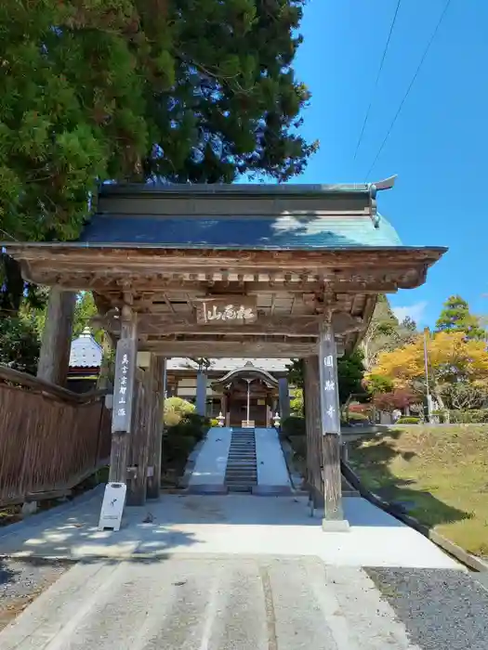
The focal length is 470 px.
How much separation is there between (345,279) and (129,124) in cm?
444

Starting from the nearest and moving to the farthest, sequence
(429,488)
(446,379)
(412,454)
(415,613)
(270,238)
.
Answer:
(415,613) < (270,238) < (429,488) < (412,454) < (446,379)

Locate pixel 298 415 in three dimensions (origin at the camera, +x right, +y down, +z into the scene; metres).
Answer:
(2.84, 4.69, 24.41)

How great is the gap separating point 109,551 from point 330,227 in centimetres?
618

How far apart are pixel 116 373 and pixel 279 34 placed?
32.7 ft

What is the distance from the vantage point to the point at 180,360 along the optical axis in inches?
1222

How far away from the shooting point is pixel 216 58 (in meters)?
10.1

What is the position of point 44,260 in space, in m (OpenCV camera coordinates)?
(-2.84, -0.92, 6.72)

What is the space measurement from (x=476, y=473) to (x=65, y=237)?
13.5 metres

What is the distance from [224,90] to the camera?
1212 cm

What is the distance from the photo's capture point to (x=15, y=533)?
248 inches

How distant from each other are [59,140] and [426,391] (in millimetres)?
29669

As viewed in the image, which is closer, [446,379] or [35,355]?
[35,355]

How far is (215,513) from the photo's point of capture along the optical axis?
342 inches

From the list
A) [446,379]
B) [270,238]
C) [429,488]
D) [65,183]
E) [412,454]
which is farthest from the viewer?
[446,379]

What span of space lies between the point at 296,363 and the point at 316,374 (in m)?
11.9

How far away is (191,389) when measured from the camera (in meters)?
31.6

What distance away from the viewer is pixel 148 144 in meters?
9.49

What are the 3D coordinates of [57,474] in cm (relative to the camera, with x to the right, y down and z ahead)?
(-357, 285, 901)

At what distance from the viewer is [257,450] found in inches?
715

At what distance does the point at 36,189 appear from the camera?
20.9 feet

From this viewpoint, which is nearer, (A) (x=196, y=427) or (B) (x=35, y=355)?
(B) (x=35, y=355)

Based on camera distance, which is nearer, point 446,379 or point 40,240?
point 40,240
